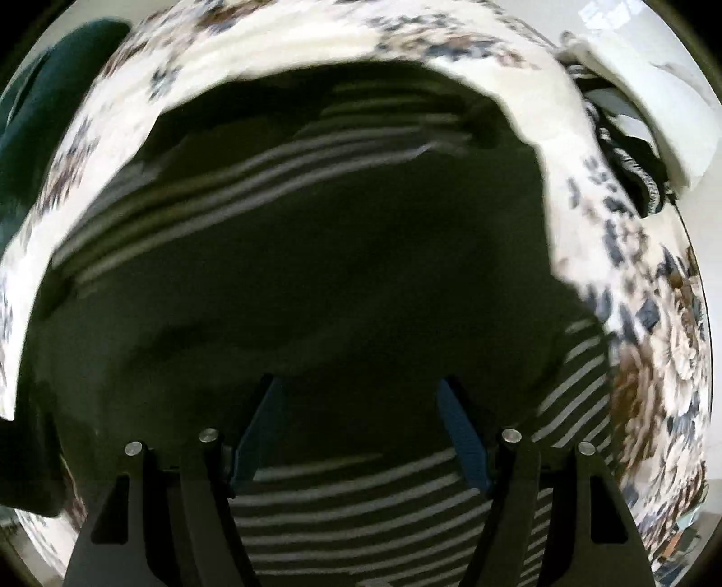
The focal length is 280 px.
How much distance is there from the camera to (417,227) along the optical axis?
0.129m

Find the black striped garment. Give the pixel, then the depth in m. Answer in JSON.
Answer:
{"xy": [316, 252], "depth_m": 0.119}

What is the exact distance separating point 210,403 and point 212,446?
0.056 m

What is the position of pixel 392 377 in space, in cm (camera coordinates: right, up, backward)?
(1.3, -3.0, -11.8)

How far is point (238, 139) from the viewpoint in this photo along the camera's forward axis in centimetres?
12.2

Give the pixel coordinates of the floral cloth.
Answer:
(654, 352)

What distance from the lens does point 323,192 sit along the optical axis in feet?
0.403

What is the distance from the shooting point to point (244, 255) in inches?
4.56

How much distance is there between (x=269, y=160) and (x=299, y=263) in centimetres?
5.9

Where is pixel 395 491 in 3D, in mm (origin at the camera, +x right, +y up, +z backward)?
(16, -88, -112)

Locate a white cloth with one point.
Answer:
(667,113)

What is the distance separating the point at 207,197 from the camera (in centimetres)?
11.6

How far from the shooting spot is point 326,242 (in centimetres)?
12.1

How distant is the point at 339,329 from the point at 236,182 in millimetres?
88

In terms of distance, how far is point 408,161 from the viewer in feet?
0.437

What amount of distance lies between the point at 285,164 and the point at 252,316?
0.076m

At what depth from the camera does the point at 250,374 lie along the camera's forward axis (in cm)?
11.3
